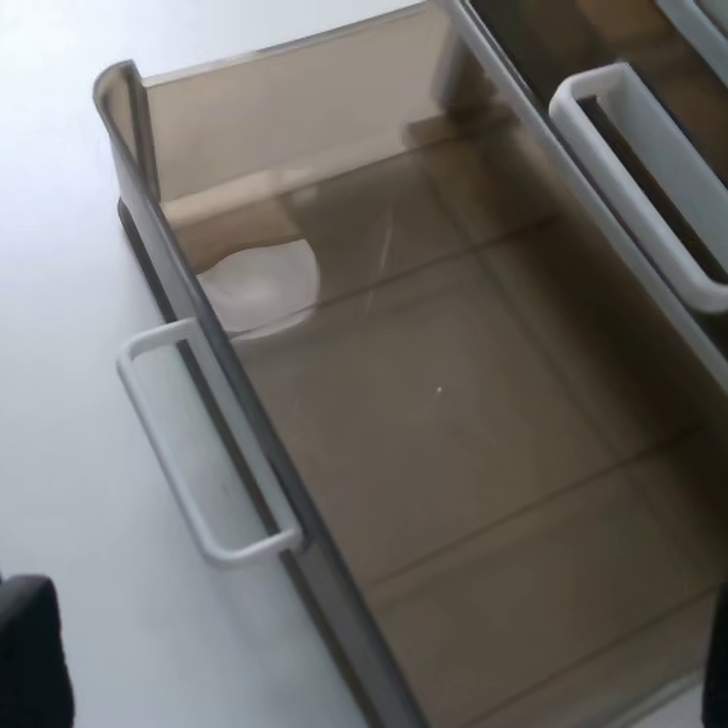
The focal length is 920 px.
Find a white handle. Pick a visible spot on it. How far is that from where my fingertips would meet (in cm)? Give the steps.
Where the fingertips would meet: at (375, 595), depth ≈ 12.0 cm
White handle: at (668, 155), depth ≈ 32.7 cm
Ahead = object depth − fingertip depth = 32.7 − 12.0 = 20.7 cm
Right of the fingertips ≈ 10.7 cm
Down from the fingertips ≈ -10.4 cm
Straight-line distance = √(ahead² + right² + down²) = √(20.7² + 10.7² + (-10.4)²) = 25.5 cm
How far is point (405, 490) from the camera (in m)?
0.400
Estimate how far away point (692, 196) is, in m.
0.321
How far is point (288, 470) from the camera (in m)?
0.308
